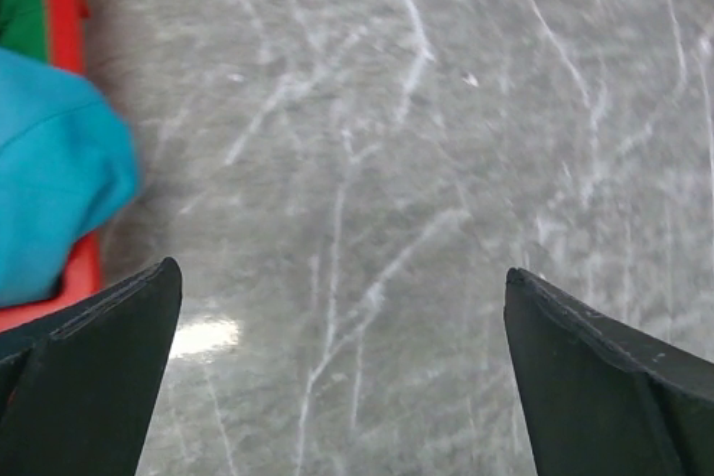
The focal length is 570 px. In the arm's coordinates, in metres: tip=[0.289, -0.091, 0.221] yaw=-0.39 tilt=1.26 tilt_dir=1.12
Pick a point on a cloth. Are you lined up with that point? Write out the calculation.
Cloth: pixel (20, 160)
Going straight down, the gripper lands at: (286, 365)
Gap right in the picture ≈ -0.128 m
Gap up in the picture ≈ 0.071 m
Picture right, in the arm's axes = (cos(yaw), sin(yaw)) = (cos(-0.39), sin(-0.39)) = (0.925, -0.380)
Picture up, in the arm's axes = (-sin(yaw), cos(yaw)) = (0.380, 0.925)
Move = gap right · picture right + gap up · picture up = -0.128 · (0.925, -0.380) + 0.071 · (0.380, 0.925) = (-0.091, 0.114) m
Goal = tip + move = (0.289, -0.091) + (-0.091, 0.114) = (0.198, 0.023) m
Distance to move = √((-0.091)² + 0.114²) = 0.146 m
Lined up (within 0.02 m)? 0.146 ≥ 0.02, so no
